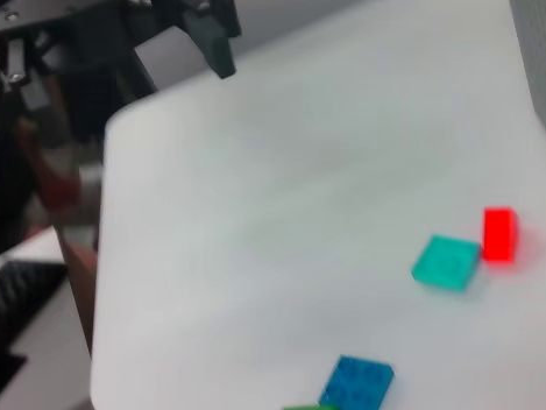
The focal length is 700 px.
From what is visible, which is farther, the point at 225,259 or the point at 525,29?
the point at 225,259

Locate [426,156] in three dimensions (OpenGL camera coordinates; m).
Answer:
(0.111, 0.035, -0.503)

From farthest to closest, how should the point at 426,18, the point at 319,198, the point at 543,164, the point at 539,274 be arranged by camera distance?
the point at 426,18 > the point at 319,198 > the point at 543,164 > the point at 539,274

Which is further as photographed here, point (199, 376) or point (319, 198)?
point (319, 198)

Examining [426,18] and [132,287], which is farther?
[426,18]

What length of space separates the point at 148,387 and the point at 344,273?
14.2cm

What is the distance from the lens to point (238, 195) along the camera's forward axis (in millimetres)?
564

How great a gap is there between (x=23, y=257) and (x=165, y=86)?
1.060 feet

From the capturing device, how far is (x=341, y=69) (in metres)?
0.65

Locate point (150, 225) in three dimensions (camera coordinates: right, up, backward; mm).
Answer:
(-100, -17, -583)

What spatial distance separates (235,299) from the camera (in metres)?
0.47

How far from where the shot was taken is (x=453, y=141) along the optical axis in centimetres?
50.4

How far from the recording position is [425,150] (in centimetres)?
50.9

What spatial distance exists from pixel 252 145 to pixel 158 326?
195 mm

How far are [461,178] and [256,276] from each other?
15.4cm

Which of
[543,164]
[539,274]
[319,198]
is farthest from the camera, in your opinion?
[319,198]

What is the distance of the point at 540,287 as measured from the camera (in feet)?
1.25

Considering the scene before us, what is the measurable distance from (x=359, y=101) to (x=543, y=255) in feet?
0.80

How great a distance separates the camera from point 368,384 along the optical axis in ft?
1.22

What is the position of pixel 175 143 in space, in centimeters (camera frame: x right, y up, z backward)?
(-9.1, 5.7, -66.7)

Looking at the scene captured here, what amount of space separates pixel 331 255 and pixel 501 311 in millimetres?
125

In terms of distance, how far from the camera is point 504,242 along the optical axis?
0.40 m

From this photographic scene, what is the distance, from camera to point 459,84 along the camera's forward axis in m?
0.55
